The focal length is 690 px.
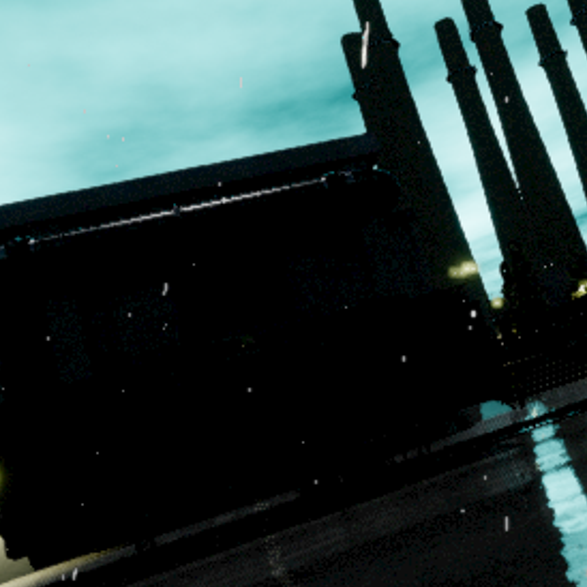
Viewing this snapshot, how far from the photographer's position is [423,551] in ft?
29.3

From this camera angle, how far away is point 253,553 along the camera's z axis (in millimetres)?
13478

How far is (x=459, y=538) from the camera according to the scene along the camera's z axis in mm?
8902

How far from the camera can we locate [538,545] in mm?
7315

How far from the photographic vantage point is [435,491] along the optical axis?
13.3m

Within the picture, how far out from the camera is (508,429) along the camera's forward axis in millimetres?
18192

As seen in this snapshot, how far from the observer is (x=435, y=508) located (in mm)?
11552

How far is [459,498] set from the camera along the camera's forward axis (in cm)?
1177

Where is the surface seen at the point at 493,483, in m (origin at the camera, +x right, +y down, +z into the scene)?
(3.69, 3.42, 12.05)

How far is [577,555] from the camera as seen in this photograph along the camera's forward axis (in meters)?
6.49
